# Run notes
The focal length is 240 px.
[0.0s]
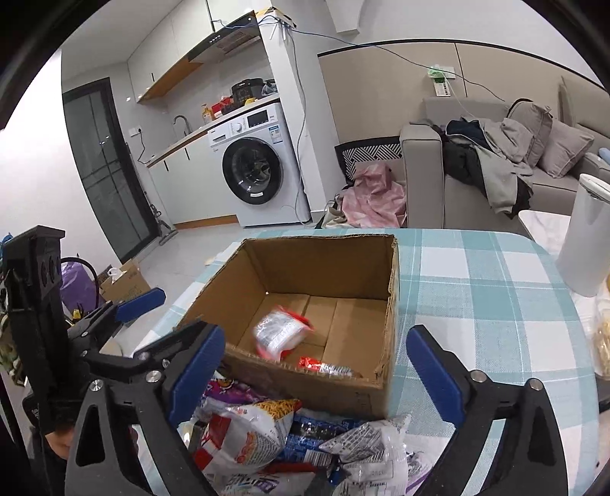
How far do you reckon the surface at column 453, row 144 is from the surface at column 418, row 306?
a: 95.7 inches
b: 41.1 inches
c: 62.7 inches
b
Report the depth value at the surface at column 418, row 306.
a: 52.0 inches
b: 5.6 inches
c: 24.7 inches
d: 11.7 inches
d
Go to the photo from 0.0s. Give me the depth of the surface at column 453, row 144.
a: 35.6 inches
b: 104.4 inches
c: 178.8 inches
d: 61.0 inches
a
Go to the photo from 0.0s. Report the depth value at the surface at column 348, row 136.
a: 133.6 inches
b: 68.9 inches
b
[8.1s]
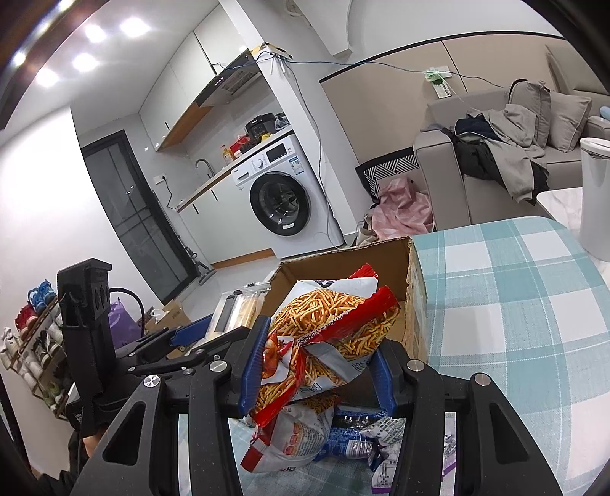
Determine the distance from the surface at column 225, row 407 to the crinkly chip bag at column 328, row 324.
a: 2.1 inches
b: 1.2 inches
a
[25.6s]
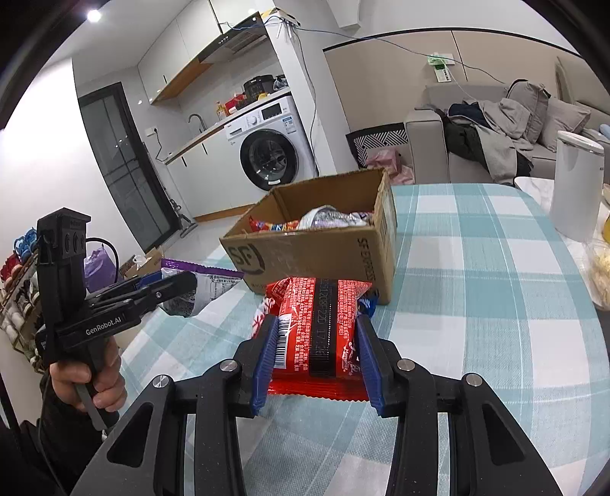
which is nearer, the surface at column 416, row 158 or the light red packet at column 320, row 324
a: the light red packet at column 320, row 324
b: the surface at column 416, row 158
a
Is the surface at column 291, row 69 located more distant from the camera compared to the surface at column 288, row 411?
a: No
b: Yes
b
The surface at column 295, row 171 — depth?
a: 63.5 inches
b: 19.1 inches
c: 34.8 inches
a
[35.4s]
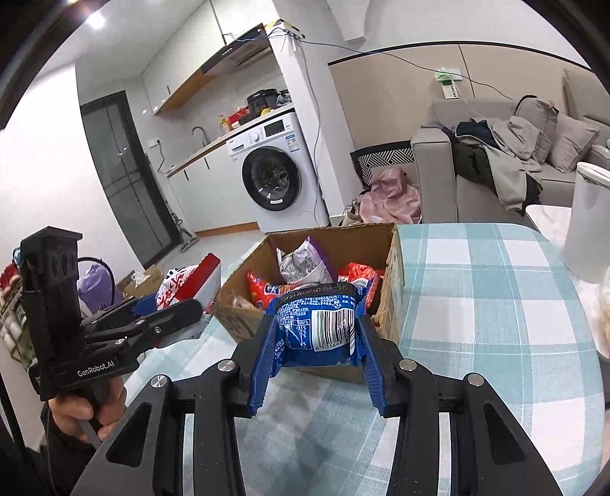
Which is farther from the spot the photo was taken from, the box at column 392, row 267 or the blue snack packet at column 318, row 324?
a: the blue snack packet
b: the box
b
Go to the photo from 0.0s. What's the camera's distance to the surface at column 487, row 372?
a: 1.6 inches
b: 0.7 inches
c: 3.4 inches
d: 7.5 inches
d
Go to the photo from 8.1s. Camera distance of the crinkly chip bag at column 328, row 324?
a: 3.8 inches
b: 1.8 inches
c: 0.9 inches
a
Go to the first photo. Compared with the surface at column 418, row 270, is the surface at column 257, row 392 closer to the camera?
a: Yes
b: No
a
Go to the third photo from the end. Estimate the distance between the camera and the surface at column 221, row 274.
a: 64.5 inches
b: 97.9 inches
b
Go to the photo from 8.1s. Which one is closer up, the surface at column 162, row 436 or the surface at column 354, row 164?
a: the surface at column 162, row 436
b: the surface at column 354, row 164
a
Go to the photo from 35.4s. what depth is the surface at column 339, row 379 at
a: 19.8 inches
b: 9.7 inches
b
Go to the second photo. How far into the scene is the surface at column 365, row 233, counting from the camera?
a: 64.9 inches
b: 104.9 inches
a
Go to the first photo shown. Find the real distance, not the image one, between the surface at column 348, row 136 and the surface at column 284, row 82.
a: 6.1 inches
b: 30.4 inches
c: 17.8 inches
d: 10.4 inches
b
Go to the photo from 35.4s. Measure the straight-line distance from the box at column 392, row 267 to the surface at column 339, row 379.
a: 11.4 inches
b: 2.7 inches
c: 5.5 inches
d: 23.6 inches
c
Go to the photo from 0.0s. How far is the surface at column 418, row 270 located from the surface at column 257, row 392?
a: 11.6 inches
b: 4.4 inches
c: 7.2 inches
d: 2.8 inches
a
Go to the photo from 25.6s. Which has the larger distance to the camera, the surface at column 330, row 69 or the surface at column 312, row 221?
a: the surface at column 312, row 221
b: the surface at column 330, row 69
b
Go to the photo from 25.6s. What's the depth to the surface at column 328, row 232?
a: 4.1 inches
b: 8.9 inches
b
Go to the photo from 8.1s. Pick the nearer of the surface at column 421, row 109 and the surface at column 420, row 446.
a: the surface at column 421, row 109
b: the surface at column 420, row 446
b
